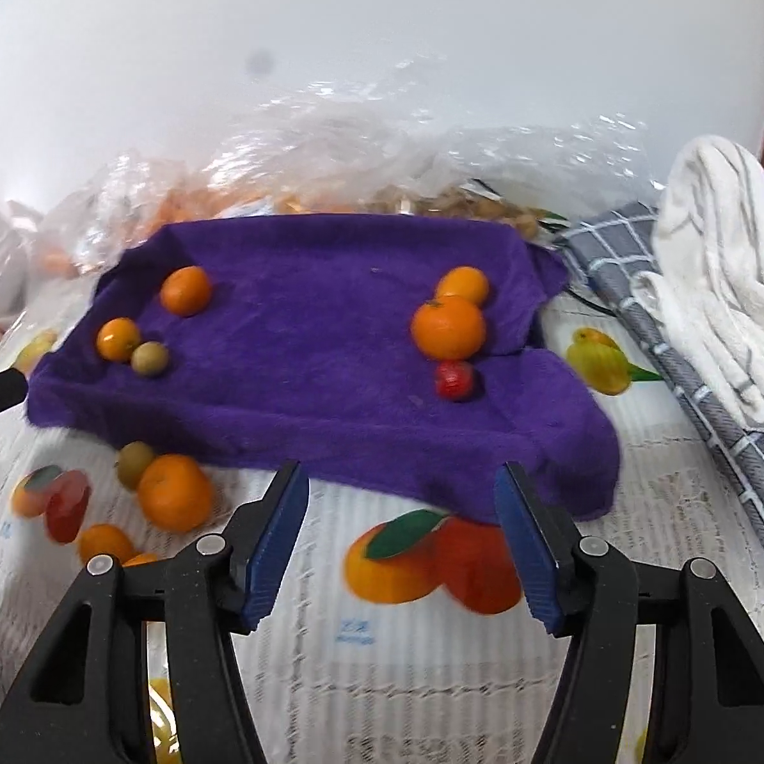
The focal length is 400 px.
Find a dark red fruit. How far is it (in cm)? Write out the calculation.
Pixel: (454, 375)
Edge pixels: (435, 381), (474, 381)
Size in the image = 474 - 435 = 39 px
Actual size ≈ 2.1 cm
Depth = focal length · actual size / size in the image = 400 · 2.1 / 39 = 21.5 cm
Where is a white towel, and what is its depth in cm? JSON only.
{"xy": [738, 358], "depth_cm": 18.0}
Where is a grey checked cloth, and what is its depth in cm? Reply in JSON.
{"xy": [592, 251], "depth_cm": 27.8}
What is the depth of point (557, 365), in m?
0.193
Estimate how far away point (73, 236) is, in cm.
30.9
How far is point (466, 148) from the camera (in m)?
0.278
